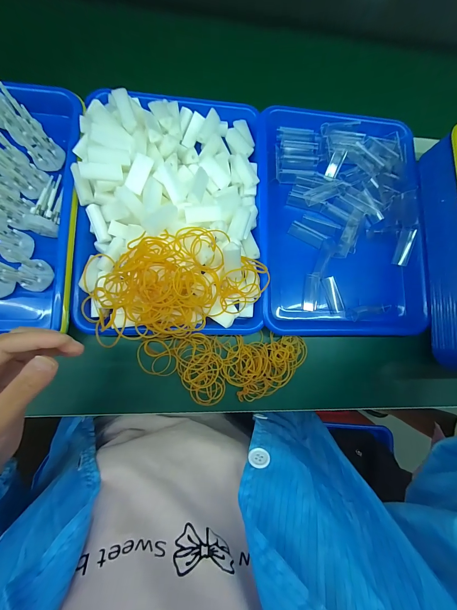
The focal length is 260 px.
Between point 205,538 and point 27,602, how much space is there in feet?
0.355

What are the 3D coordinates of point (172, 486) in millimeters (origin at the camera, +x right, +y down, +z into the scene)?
(-50, 162, 232)

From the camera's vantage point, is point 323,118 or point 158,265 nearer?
point 158,265

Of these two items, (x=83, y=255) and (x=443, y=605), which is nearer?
(x=443, y=605)

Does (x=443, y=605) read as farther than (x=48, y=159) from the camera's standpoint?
No

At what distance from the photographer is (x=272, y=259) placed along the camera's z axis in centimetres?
37.8

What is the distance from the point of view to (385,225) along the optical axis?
40.5 centimetres

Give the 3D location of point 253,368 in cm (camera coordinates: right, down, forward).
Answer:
(3.3, 8.5, 34.9)

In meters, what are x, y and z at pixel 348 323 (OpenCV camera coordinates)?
(0.173, 0.027, 0.375)

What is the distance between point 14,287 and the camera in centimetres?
32.0

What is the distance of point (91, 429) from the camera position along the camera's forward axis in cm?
33.2

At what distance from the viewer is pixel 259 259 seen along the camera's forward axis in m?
0.352

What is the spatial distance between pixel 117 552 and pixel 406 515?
225 millimetres

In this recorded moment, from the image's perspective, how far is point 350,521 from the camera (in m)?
0.213

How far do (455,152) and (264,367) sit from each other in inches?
14.69

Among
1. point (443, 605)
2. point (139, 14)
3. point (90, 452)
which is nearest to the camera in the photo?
point (443, 605)

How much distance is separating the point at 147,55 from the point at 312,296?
2.001 ft

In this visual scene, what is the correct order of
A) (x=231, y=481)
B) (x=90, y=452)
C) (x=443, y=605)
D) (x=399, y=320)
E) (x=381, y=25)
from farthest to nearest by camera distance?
(x=381, y=25), (x=399, y=320), (x=90, y=452), (x=231, y=481), (x=443, y=605)

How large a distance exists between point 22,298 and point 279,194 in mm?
380

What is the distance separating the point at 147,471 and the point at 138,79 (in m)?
0.730

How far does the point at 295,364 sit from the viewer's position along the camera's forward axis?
369 mm

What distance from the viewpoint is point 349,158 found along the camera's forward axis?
401 mm

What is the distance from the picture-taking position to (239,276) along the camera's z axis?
0.339m
